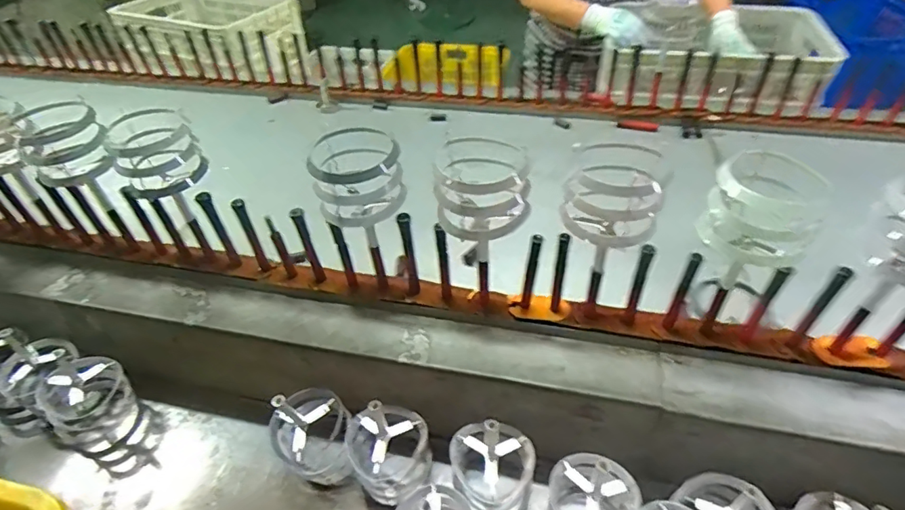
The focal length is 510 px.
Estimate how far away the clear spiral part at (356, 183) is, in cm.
64.6
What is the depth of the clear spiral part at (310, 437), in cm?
75.5
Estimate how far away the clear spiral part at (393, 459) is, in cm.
75.5
